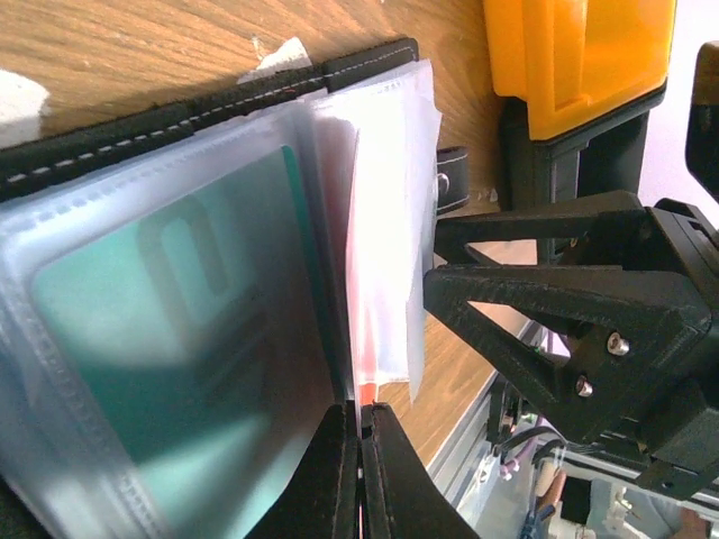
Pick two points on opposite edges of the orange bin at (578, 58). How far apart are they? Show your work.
True size ≈ 8.4 cm
Edges: (492, 70), (666, 70)
Size in the image = 666 - 492 = 174 px
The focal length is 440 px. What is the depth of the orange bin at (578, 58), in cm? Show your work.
Distance from the camera = focal length · true size / size in the image = 440 · 8.4 / 174 = 21.2 cm
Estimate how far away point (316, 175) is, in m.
0.097
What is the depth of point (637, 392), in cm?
13.3
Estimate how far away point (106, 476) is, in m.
0.062
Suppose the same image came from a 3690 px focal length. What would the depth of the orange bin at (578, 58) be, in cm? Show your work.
Distance from the camera = focal length · true size / size in the image = 3690 · 8.4 / 174 = 178.1 cm
